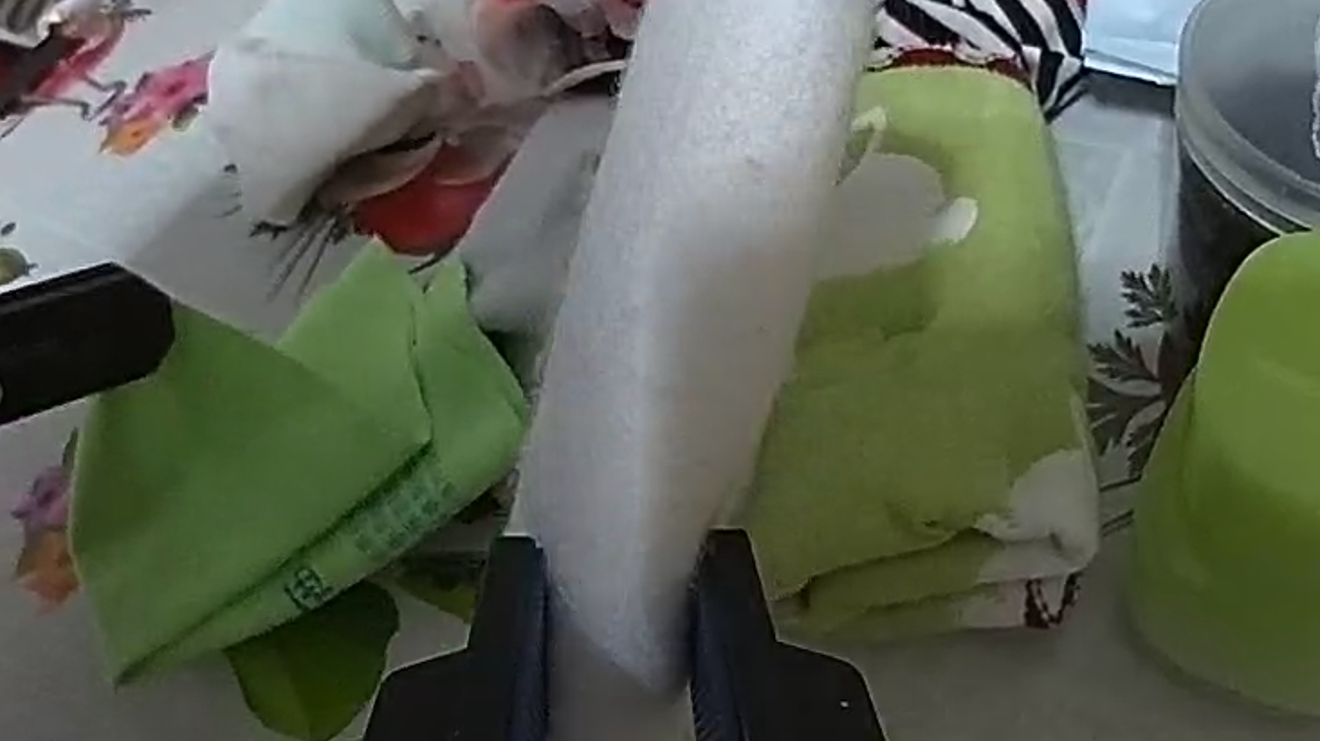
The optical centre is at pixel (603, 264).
**Question:** Write the position of the white foam roll relative to the camera as x, y, z, in mm, using the axes x right, y down, z forward.
**Answer:** (9, -2, 112)

